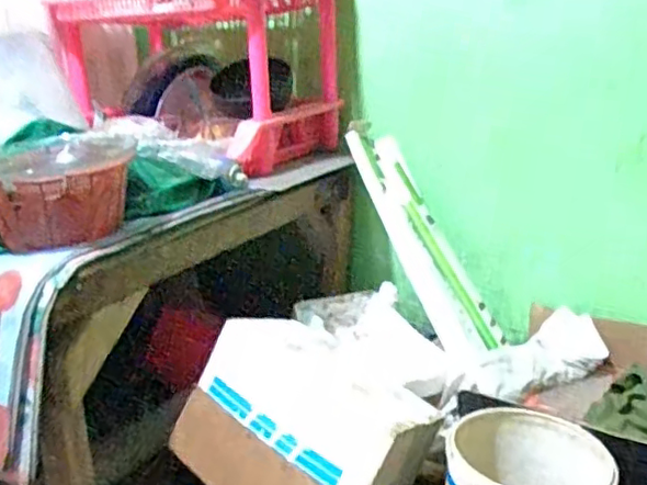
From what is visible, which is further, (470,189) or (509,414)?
(470,189)

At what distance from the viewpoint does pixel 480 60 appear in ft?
3.702

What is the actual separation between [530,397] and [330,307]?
1.195 feet

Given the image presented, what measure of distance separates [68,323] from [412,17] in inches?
30.75

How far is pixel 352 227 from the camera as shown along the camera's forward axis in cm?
129.9

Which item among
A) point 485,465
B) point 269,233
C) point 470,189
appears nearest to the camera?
point 485,465

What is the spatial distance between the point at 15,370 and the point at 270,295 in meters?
0.462

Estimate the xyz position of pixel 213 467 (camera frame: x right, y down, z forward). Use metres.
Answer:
(-0.139, 0.284, 0.841)

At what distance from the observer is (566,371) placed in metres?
1.079

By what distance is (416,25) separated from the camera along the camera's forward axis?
1161 mm

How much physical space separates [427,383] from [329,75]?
0.576 m

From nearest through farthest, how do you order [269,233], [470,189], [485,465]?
[485,465]
[269,233]
[470,189]

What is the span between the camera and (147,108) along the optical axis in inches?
47.70

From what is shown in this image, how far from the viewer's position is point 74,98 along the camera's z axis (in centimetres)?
114.0

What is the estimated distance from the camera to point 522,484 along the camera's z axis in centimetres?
85.8

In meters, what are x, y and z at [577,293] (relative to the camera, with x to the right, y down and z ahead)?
(0.430, 0.086, 1.153)

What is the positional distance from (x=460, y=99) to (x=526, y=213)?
23.0 centimetres

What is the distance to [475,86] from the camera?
3.755ft

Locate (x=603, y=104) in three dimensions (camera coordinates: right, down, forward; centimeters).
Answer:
(43.6, -21.5, 105.1)

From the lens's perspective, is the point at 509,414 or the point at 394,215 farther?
the point at 394,215

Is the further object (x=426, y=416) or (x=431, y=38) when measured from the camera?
(x=431, y=38)

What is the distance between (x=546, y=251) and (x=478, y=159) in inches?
7.76

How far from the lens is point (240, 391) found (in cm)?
84.5
